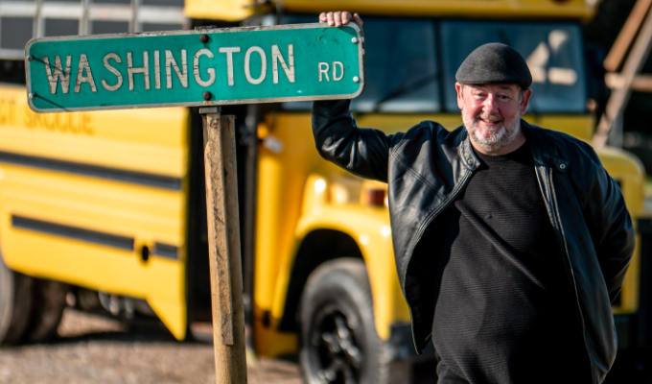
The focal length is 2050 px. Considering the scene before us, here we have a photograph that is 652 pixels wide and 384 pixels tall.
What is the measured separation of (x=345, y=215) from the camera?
9440 millimetres

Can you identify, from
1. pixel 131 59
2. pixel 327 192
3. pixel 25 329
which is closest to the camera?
pixel 131 59

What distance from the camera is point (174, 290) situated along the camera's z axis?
1043 cm

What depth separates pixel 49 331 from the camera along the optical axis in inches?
511

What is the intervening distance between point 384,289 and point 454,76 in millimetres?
1963

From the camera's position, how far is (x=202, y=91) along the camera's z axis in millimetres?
5454

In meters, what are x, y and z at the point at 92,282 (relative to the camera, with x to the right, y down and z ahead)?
(-1.28, 0.50, 11.29)

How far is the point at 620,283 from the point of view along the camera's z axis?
6.13 meters

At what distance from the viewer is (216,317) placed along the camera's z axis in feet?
18.0

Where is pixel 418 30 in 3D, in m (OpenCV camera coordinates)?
(0.47, -0.82, 10.43)

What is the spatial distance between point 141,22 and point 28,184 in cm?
144

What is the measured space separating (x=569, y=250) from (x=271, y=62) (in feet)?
3.07

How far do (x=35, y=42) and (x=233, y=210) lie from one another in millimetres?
704

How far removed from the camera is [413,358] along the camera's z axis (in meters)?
8.87

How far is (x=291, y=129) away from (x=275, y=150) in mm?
129

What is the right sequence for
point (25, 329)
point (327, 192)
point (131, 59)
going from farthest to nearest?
point (25, 329) > point (327, 192) > point (131, 59)

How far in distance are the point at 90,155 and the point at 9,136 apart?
1.15 m

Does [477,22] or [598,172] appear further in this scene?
[477,22]

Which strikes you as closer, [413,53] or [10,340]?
[413,53]

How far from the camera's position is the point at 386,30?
10301 mm

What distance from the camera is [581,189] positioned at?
556 centimetres

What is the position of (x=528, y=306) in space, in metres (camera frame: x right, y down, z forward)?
(0.54, 0.31, 5.50)
